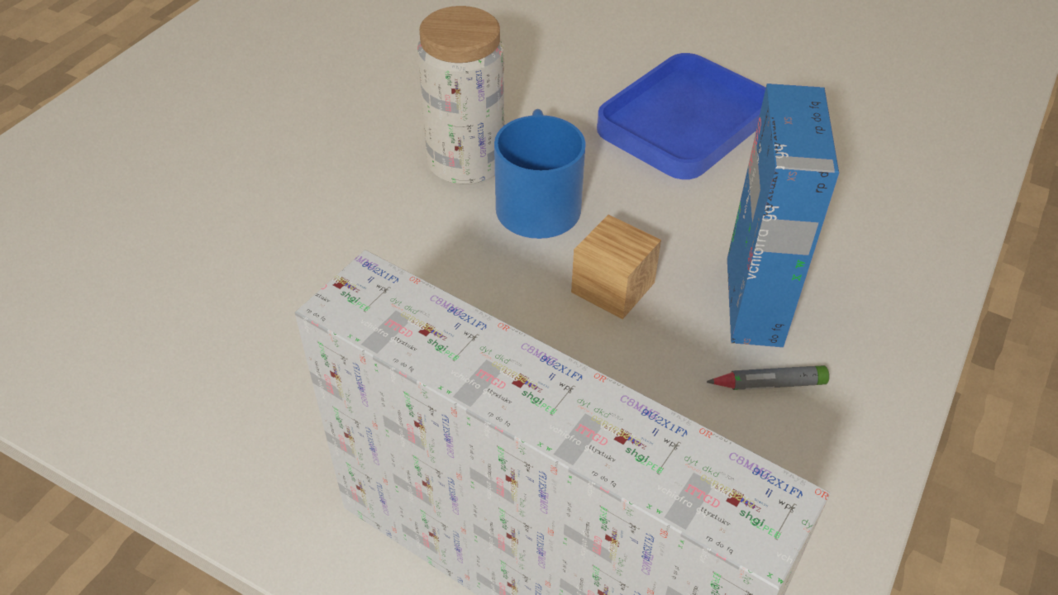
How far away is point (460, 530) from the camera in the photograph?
1.938 ft

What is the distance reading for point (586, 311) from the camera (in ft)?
2.668

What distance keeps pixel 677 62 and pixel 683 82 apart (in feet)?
0.078

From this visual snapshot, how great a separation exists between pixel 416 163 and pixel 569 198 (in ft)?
0.576

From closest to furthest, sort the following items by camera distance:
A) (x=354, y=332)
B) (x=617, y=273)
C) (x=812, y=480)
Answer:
1. (x=354, y=332)
2. (x=812, y=480)
3. (x=617, y=273)

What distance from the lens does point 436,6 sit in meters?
1.129

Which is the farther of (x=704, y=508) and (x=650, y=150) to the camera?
(x=650, y=150)

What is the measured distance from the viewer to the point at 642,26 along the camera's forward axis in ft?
3.627

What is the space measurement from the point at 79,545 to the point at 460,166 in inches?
44.25

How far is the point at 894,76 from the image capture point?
3.426ft

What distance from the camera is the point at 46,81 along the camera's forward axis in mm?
2484

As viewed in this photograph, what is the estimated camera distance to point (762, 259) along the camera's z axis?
71.9cm

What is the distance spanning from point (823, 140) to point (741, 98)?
350 mm

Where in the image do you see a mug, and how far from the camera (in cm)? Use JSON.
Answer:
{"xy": [539, 191], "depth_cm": 83.0}

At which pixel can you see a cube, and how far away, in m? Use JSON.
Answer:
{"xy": [615, 266], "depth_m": 0.777}

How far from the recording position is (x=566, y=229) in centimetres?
87.5

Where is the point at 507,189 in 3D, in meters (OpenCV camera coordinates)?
(-0.019, -0.093, 0.844)

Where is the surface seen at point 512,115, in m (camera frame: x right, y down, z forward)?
(-0.017, -0.185, 0.992)

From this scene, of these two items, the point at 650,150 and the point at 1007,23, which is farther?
the point at 1007,23
